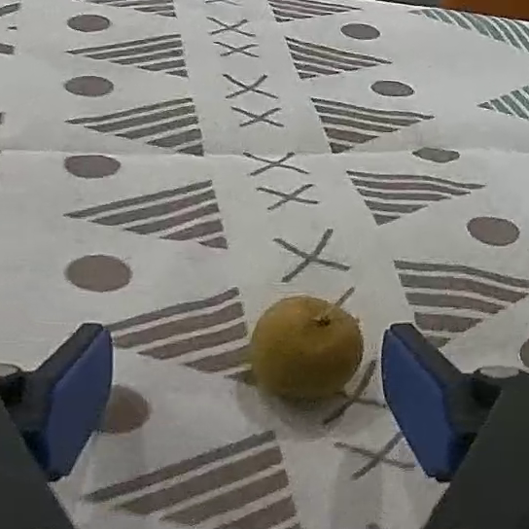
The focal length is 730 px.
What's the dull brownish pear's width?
Roughly 0.028 m.
